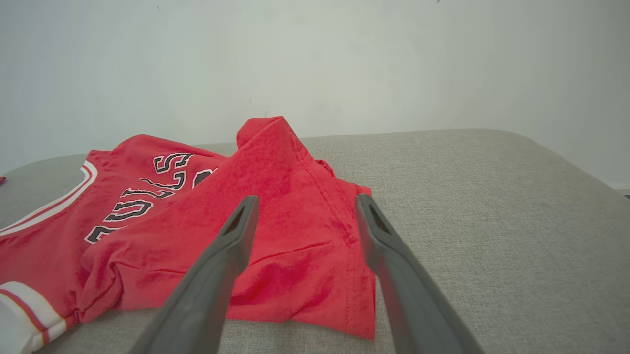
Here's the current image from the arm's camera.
In this picture, how far from the camera is the spot at pixel column 364, row 314? Tell me briefly. Looks like 15.6cm.
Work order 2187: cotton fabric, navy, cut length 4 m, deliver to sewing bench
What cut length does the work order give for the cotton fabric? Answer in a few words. 4 m
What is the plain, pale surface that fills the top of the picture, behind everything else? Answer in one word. Wall
dist the spot at pixel column 364, row 314 to the spot at column 173, row 51? Tell me briefly. It comes to 66.0cm.
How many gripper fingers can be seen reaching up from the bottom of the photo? There are two gripper fingers.
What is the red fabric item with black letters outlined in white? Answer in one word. Jersey
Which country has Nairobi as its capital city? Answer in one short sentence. Nairobi is the capital of Kenya.
